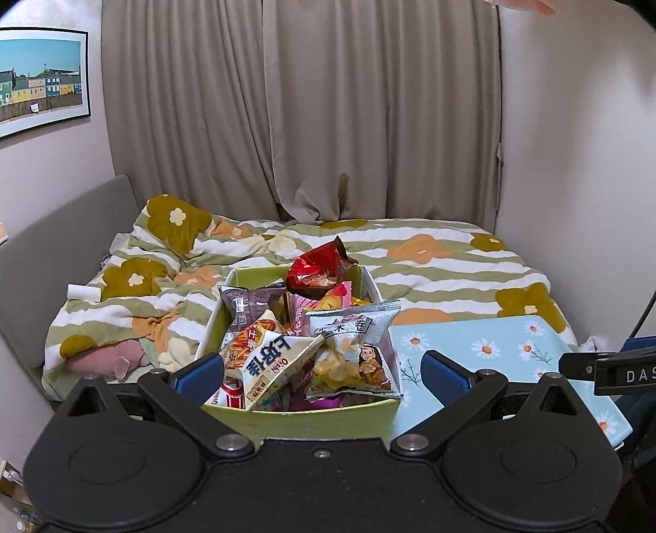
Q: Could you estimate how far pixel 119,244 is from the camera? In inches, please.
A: About 48.3 in
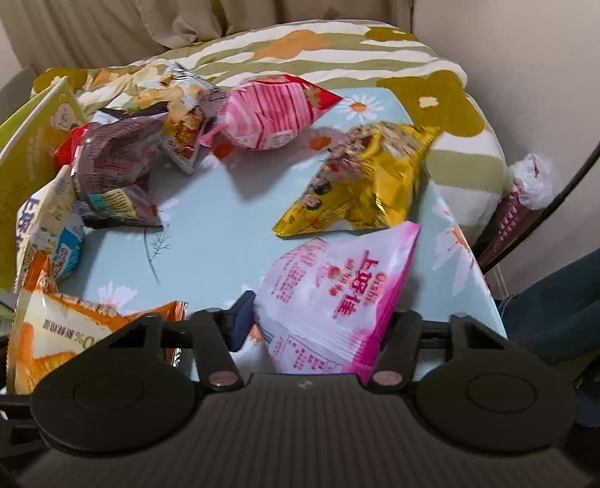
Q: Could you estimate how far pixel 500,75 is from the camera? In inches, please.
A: About 23.1 in
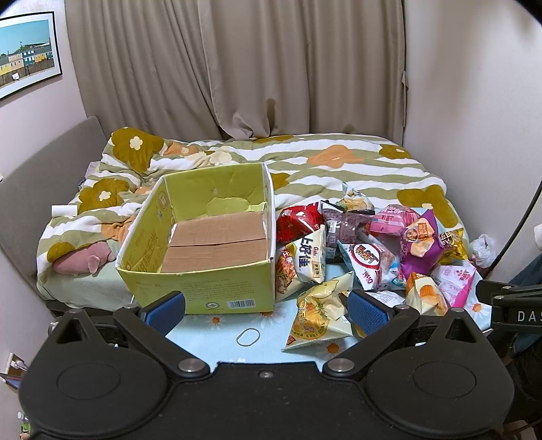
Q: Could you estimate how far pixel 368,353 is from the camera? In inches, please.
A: About 2.6 in
